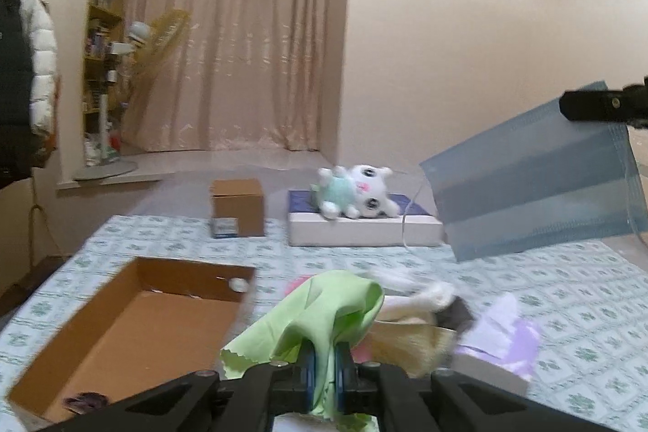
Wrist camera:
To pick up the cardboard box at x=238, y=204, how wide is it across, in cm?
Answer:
That'd be about 11.8 cm.
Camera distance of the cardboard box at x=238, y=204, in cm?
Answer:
Roughly 74.0 cm from the viewpoint.
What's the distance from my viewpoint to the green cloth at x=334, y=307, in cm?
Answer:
Looks like 13.3 cm.
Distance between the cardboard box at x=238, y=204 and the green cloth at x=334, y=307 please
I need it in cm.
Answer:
65.8 cm or so.
